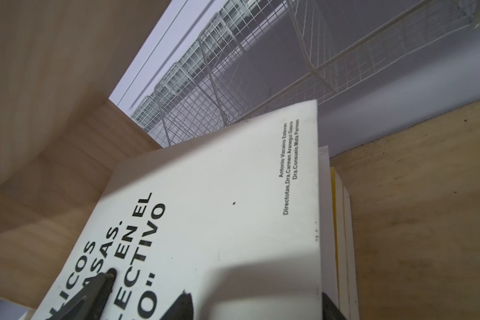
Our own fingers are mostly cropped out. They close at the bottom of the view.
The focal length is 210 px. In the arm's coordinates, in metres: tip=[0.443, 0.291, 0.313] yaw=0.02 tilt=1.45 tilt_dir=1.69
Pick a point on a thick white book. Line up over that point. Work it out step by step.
Thick white book: pixel (204, 221)
Spot straight below the gripper: (249, 305)
Gap right in the picture ≈ -0.015 m
Gap up in the picture ≈ 0.041 m
Picture right, in the arm's axes = (cos(yaw), sin(yaw)) = (cos(0.02), sin(0.02)) = (1.000, 0.020)
Picture up, in the arm's axes = (-sin(yaw), cos(yaw)) = (-0.020, 1.000)
Move = gap right · picture right + gap up · picture up = -0.015 · (1.000, 0.020) + 0.041 · (-0.020, 1.000) = (-0.016, 0.041) m
Target = tip + move = (0.443, 0.291) + (-0.016, 0.041) = (0.427, 0.332) m
Length of the move = √((-0.016)² + 0.041²) = 0.044 m
Lined up before the move (within 0.02 m)? 0.044 ≥ 0.02, so no
